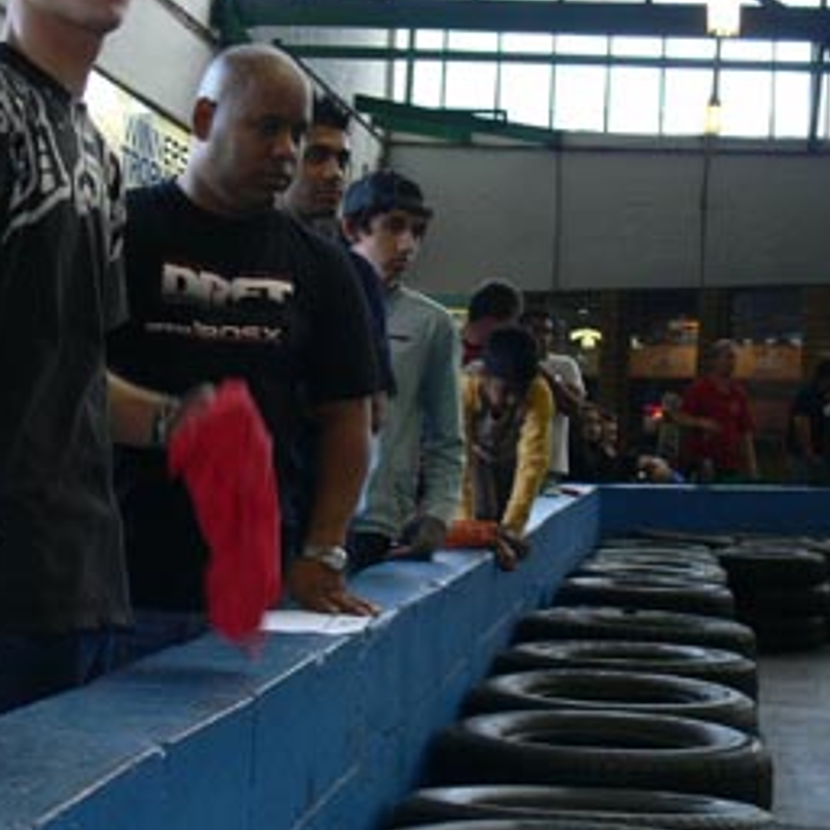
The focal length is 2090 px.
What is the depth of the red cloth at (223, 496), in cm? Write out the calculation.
Endpoints: (199, 394), (261, 631)
Real size ≈ 31.0 cm
Size in the image = √((261 − 199)² + (631 − 394)²) = 245 px
Depth = focal length × real size / size in the image = 2090 × 31.0 / 245 = 264.4 cm
